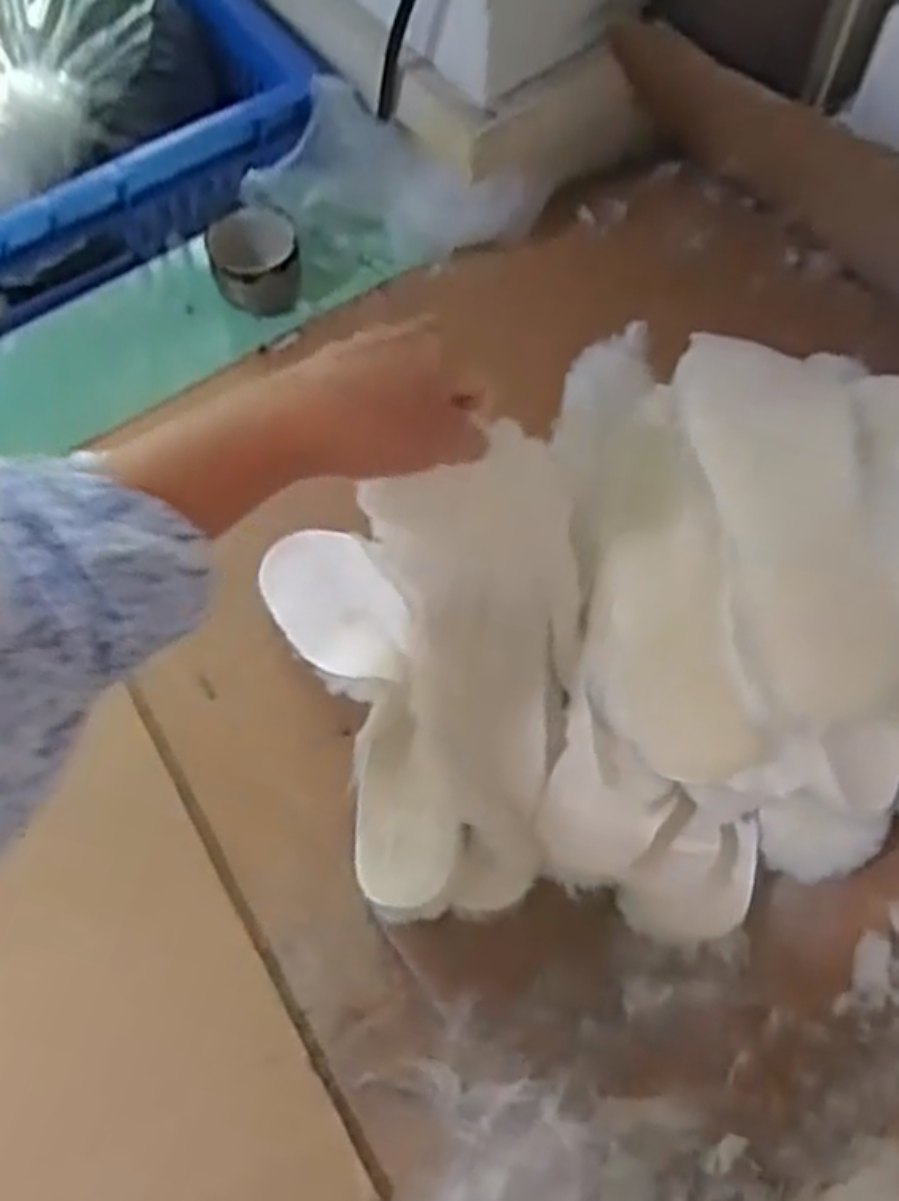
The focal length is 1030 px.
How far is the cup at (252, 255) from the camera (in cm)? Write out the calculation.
Edge pixels: (253, 205), (253, 317)
Physical span ≈ 8.0 cm
Apparent span = 317 - 205 = 112 px
Depth = focal length * physical span / apparent span = 1030 * 8.0 / 112 = 73.6 cm
